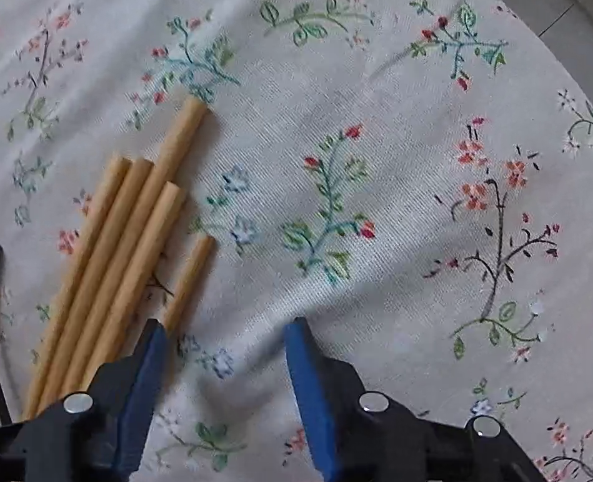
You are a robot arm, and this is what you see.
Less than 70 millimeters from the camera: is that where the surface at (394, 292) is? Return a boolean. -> False
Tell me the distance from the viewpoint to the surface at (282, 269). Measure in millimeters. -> 128 millimeters.
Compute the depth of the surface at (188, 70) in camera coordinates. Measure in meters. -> 0.134 meters.
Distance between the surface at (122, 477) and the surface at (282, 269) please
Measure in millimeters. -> 82 millimeters.
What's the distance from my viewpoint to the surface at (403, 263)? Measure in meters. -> 0.124 meters.
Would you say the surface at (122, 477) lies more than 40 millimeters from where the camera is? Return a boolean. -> True
